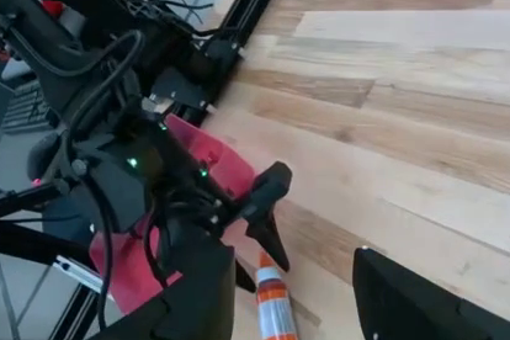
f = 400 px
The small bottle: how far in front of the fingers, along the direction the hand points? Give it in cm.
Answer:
Around 22.8 centimetres to go.
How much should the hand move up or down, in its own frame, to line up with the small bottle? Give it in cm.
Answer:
Around 20.2 centimetres down, I think.
